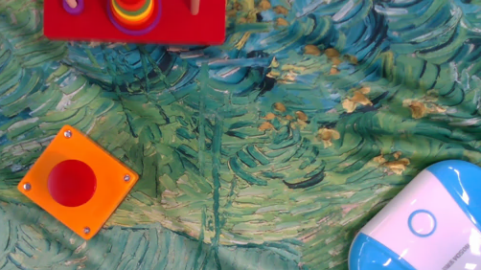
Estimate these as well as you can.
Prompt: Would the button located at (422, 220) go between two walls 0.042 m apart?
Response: Yep.

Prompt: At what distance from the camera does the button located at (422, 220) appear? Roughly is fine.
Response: Roughly 0.42 m.

